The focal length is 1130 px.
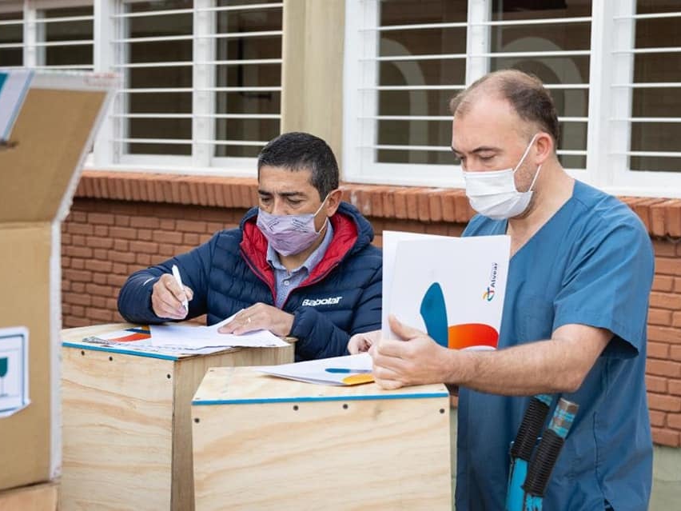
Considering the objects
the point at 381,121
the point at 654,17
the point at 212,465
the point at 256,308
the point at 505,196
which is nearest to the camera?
the point at 212,465

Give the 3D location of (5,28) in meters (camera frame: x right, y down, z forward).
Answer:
(-2.46, -1.66, 8.33)

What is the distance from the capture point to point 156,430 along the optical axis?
266cm

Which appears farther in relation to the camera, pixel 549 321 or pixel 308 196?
pixel 308 196

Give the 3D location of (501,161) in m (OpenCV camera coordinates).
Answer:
(0.38, -0.22, 2.67)

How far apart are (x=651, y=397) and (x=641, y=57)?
160 cm

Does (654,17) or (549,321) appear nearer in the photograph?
(549,321)

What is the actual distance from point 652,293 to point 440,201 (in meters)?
1.13

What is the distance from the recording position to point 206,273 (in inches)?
137

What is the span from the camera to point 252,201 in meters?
6.36

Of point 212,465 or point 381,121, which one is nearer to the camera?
point 212,465

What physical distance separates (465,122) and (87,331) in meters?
1.15

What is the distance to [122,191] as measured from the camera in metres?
7.17

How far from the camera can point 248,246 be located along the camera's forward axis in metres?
3.43

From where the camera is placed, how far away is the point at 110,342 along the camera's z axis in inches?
112

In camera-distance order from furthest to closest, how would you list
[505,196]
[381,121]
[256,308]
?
[381,121]
[256,308]
[505,196]

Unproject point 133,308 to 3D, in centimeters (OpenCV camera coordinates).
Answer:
(-59, 15, 322)

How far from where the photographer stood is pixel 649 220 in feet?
16.1

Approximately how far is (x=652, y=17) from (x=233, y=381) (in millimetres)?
3535

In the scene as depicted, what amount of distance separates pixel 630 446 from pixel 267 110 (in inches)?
182

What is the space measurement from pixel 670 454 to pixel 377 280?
93.1 inches

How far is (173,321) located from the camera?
329cm

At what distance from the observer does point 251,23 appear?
6818 mm
